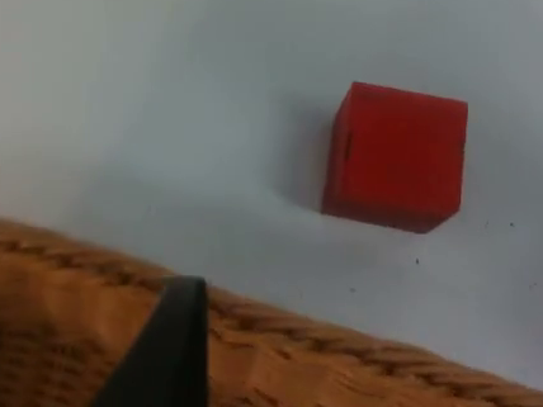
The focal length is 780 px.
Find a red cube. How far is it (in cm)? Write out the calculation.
Pixel: (397, 140)
Opposite edges: (385, 224), (410, 92)
Apparent size = sqrt((410 - 385)**2 + (224 - 92)**2) = 134 px
True size ~ 6.0 cm
Distance from the camera = focal length * true size / apparent size = 780 * 6.0 / 134 = 34.9 cm
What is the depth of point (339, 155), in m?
0.336
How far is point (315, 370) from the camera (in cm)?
28.5
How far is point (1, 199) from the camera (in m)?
0.361
